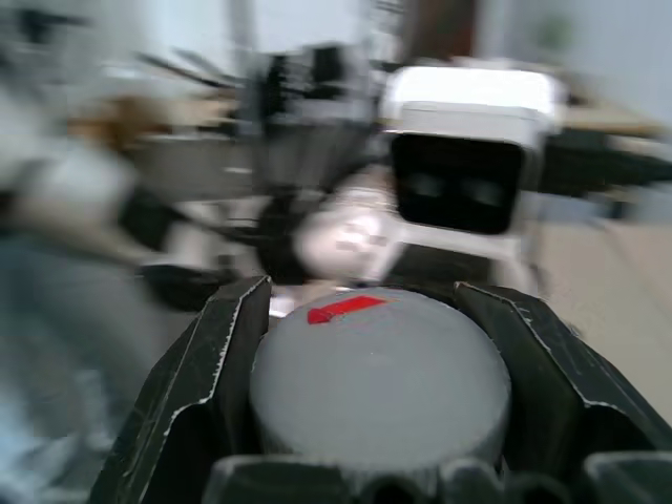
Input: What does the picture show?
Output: A grey rounded object with a red mark sits between black gripper fingers, with a blurry white and black robot behind it.
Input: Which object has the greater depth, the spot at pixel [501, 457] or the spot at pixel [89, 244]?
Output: The spot at pixel [89, 244]
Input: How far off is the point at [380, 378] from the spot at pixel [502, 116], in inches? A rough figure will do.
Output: About 3 inches
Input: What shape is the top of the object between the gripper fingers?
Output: Its top is round.
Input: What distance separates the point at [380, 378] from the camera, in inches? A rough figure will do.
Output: About 3 inches
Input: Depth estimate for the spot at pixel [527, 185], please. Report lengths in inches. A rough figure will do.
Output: About 5 inches
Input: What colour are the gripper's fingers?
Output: The gripper's fingers are black.
